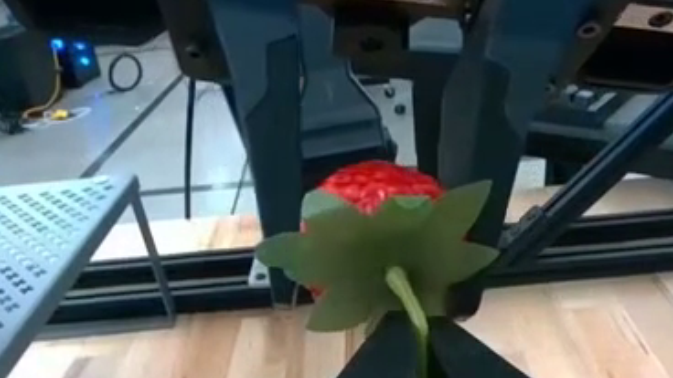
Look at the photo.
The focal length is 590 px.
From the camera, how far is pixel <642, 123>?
Looks like 44.0 cm.
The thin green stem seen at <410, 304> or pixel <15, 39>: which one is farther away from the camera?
Farther: pixel <15, 39>
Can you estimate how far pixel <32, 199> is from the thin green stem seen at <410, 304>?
Approximately 39.7 cm.
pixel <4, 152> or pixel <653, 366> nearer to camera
That's pixel <653, 366>.
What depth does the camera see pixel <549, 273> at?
48.8 cm or so.
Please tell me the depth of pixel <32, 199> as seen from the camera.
About 42.7 cm from the camera.
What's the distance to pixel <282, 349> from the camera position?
I'd say 45.3 cm.
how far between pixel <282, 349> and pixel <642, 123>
Somewhere around 32.4 cm.
